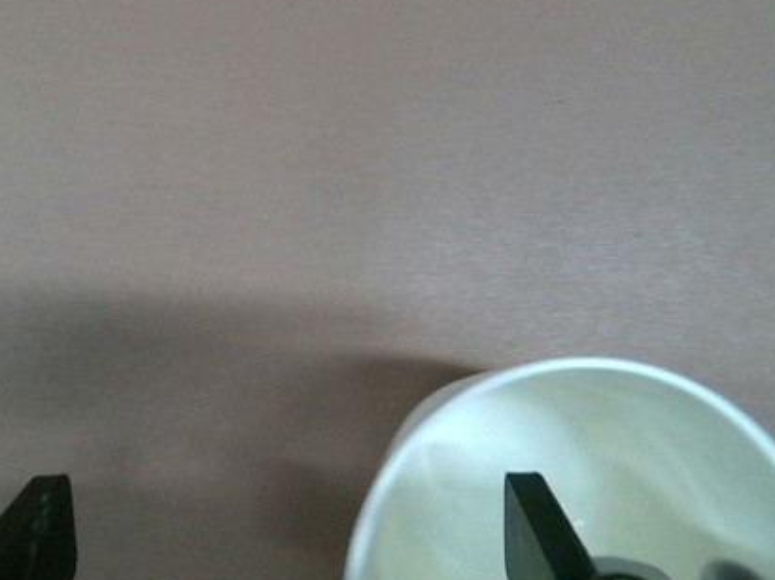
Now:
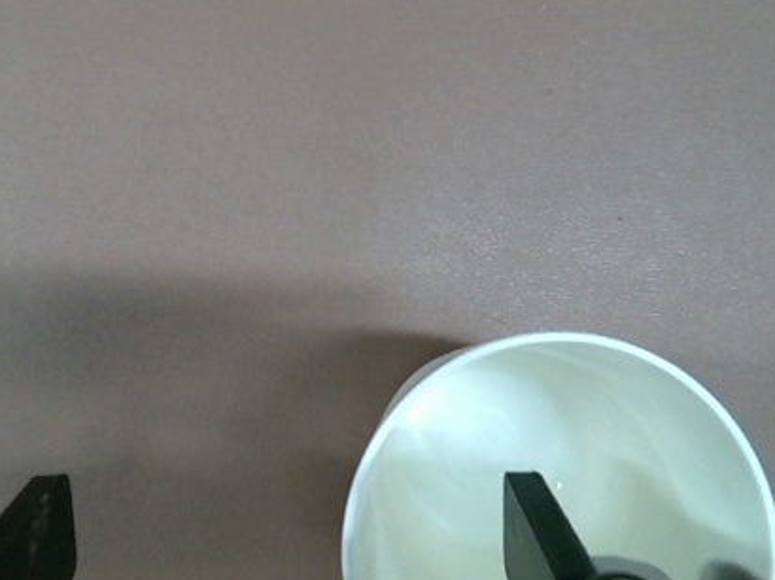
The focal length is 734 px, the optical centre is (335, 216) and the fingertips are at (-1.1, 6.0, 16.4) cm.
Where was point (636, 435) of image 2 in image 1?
[664, 465]
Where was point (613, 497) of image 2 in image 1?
[642, 532]
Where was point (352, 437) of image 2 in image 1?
[356, 471]
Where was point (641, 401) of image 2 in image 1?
[670, 429]
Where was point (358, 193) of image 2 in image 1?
[360, 210]
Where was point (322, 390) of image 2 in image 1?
[323, 420]
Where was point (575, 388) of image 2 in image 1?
[596, 417]
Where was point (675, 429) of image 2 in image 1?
[708, 461]
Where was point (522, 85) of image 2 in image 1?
[532, 96]
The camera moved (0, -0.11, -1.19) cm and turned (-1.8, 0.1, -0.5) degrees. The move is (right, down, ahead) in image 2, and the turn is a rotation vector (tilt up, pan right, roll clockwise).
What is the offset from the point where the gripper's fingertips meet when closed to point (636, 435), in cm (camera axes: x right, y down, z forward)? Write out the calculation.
Same point in image 1: (664, 465)
Lens distortion: small
Corrected for the turn = (664, 465) rotated by (1.8, -0.1, 0.5) degrees = (657, 442)
Shift in x = 657 - 636 = 21 px
Pixels from centre = 657 - 335 = 322 px
Depth = (focal length * move right - pixels from centre * move ahead) / shift = (734 * 0 - 322 * (-1.19)) / 21 = (0 - (-383.18)) / 21 = 383.18 / 21 = 18.2 cm
Right of the camera = (x - centre x) * depth / focal length = (636 - 335) * 18.2 / 734 = 7.5 cm
Down from the camera = (y - centre y) * depth / focal length = (435 - 216) * 18.2 / 734 = 5.4 cm
Offset = (right, down, depth) - fingertips = (7.5, 5.4, 18.2) - (-1.1, 6.0, 16.4) = (8.6, -0.6, 1.8) cm
Would closing now pinch that exact spot? no
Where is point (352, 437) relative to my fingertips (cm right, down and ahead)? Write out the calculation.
Same point in image 1: (356, 471)
Lens distortion: small
Corrected for the turn = (356, 471) rotated by (1.8, -0.1, 0.5) degrees = (352, 446)
Shift in y = 446 - 437 = 9 px, too small to triangulate
Depth ≈ 20.9 cm
Right of the camera = (x - centre x) * depth / focal length = (352 - 335) * 20.9 / 734 = 0.5 cm
Down from the camera = (y - centre y) * depth / focal length = (437 - 216) * 20.9 / 734 = 6.3 cm
Offset = (right, down, depth) - fingertips = (0.5, 6.3, 20.9) - (-1.1, 6.0, 16.4) = (1.6, 0.3, 4.5) cm
Would closing now pinch that exact spot? no
